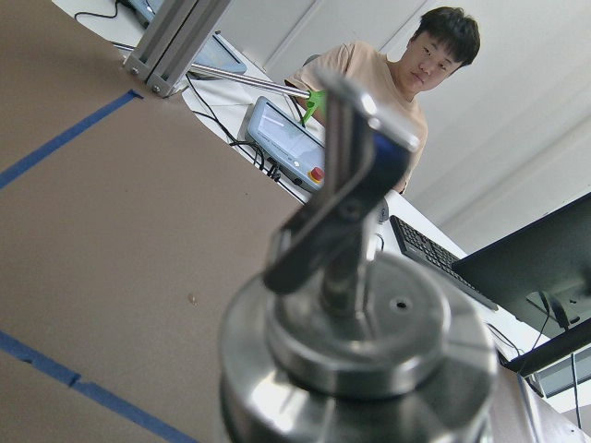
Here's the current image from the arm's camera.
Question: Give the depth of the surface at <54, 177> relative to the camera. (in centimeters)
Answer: 36.7 cm

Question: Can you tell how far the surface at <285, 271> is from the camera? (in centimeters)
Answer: 12.9 cm

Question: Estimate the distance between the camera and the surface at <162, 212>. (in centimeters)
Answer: 43.0 cm

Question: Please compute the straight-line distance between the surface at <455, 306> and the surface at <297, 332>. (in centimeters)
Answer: 5.5 cm

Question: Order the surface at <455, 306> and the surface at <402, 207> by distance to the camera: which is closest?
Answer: The surface at <455, 306>

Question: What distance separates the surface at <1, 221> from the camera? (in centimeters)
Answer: 30.8 cm

